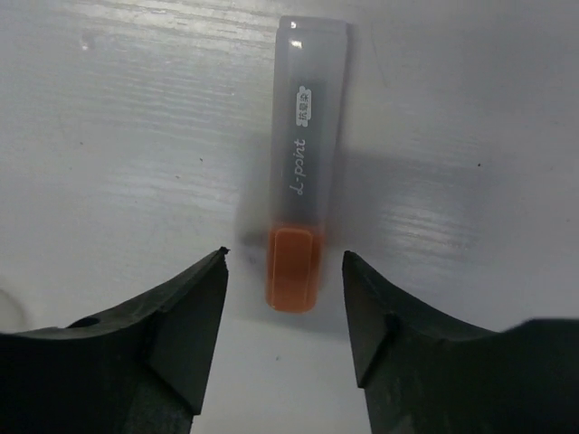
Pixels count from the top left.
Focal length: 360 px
With the gripper opened to 57mm, will the orange marker fit between the fingers? Write 1 for yes and 0 for no. 1
How long is the orange marker physically? 114mm.
In this picture, how far from the camera is the orange marker? 119mm.
